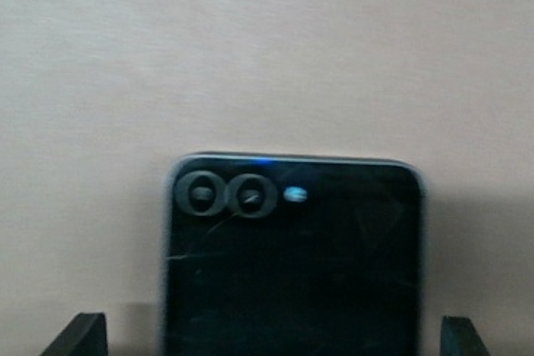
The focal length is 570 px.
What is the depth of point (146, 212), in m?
0.17
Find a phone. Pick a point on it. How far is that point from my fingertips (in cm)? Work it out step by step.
Where the fingertips would meet: at (275, 328), depth ≈ 16.4 cm
Phone: at (292, 305), depth ≈ 15.2 cm
Forward = object depth − fingertip depth = 15.2 − 16.4 = -1.2 cm
Right of the fingertips ≈ 0.5 cm
Down from the fingertips ≈ -1.1 cm
Straight-line distance = √(forward² + right² + down²) = √((-1.2)² + 0.5² + (-1.1)²) = 1.7 cm
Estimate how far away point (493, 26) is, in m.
0.17
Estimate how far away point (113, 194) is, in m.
0.17
